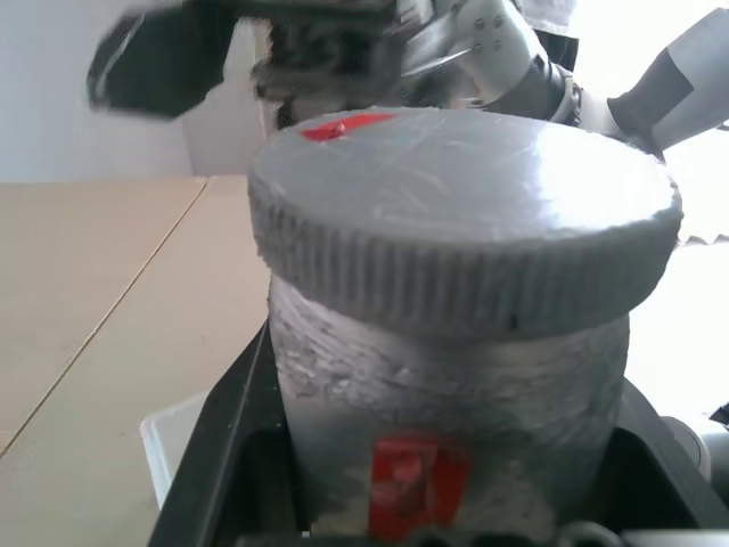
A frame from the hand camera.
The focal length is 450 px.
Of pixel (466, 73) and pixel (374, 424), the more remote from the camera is pixel (466, 73).
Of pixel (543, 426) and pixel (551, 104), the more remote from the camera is pixel (551, 104).
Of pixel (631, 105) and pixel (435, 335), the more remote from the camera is pixel (631, 105).
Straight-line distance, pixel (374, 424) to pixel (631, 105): three hundred twenty-five millimetres.
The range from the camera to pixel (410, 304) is fifty-three millimetres.
